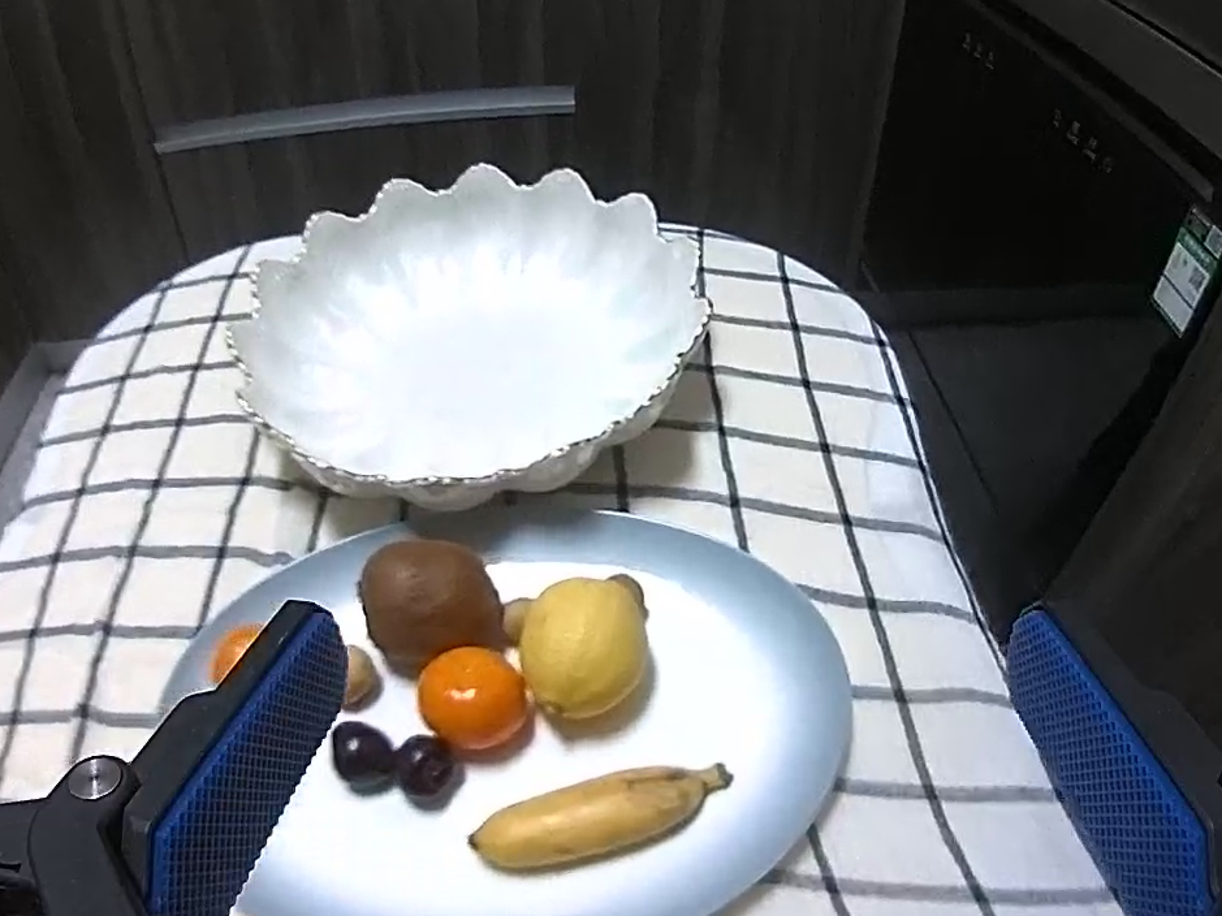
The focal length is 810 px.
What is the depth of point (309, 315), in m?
0.485
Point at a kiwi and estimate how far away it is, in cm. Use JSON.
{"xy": [432, 603], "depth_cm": 32.2}
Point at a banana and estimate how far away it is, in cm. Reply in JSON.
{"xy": [590, 819], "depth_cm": 27.2}
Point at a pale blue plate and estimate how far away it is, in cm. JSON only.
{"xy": [765, 649], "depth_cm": 35.4}
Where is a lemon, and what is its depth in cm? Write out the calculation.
Position in the image: (584, 649)
Edge pixels: (519, 648), (647, 648)
Size in pixels = 647 - 519 = 128 px
Physical size ≈ 5.2 cm
Distance from the camera = focal length · physical size / size in pixels = 810 · 5.2 / 128 = 32.9 cm
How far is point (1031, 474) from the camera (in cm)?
71.5
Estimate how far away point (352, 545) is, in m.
0.373
